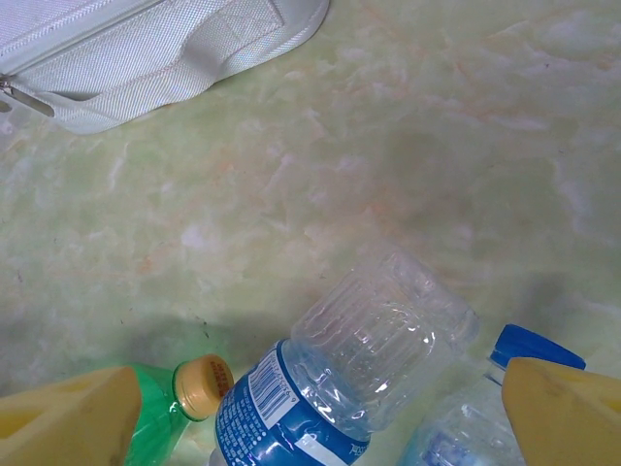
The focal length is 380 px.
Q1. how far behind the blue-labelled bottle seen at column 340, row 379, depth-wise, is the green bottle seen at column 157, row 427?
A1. About 3.6 cm.

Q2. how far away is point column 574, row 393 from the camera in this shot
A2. About 7.0 cm.

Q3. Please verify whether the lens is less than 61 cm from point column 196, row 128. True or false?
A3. True.

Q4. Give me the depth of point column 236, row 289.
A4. About 24.5 cm.

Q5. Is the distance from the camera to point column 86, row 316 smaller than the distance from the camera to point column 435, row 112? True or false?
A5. False.

